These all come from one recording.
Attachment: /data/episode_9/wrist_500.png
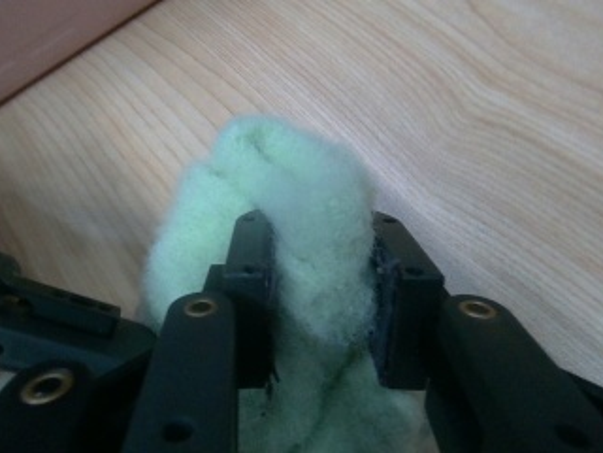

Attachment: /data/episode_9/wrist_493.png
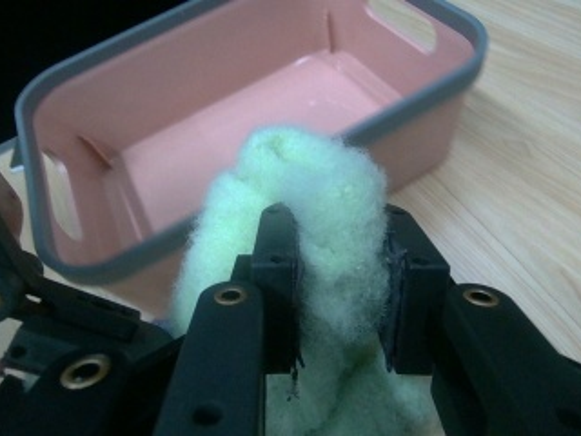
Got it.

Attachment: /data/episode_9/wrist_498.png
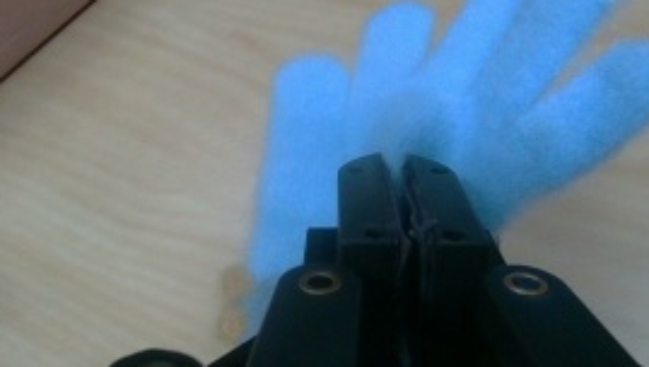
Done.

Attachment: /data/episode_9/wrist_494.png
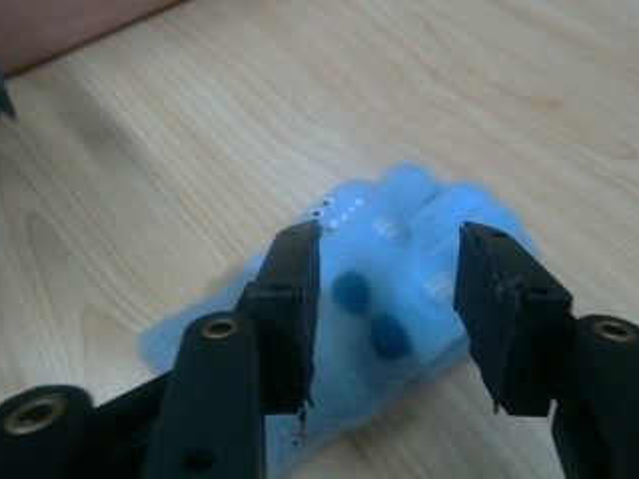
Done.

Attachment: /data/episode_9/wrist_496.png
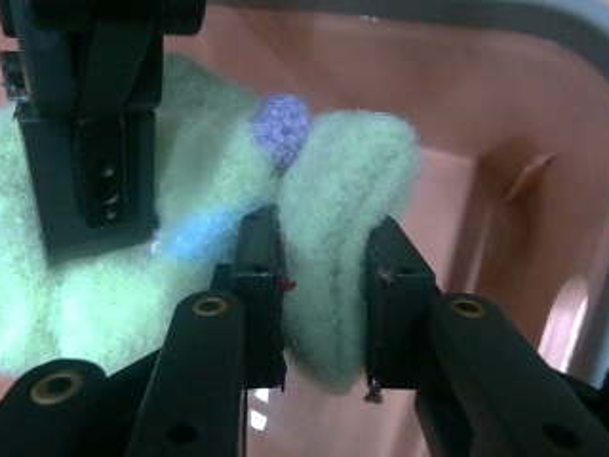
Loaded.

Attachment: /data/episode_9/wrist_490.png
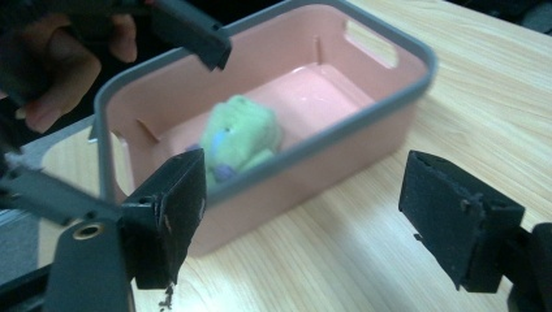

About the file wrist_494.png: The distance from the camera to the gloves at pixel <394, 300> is 13.8 cm.
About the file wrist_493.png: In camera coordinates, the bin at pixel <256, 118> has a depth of 34.2 cm.
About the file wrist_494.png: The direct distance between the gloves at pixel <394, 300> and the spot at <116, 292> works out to 11.2 cm.
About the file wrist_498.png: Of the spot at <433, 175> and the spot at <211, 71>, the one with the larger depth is the spot at <211, 71>.
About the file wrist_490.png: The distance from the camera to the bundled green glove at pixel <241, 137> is 25.4 cm.
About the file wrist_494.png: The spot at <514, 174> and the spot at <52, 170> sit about 21.5 cm from each other.
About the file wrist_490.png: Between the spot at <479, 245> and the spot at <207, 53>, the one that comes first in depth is the spot at <479, 245>.
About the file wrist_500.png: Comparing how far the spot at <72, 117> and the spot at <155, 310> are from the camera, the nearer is the spot at <155, 310>.
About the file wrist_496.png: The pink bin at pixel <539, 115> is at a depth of 11.8 cm.
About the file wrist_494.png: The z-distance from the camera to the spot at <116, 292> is 17.8 cm.
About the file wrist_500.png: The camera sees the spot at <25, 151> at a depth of 17.7 cm.
